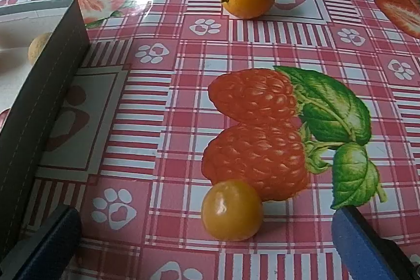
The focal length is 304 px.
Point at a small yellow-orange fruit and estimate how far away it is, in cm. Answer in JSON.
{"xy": [232, 209], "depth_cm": 9.8}
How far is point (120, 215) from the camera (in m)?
0.116
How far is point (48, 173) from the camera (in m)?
0.127
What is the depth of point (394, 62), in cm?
16.6
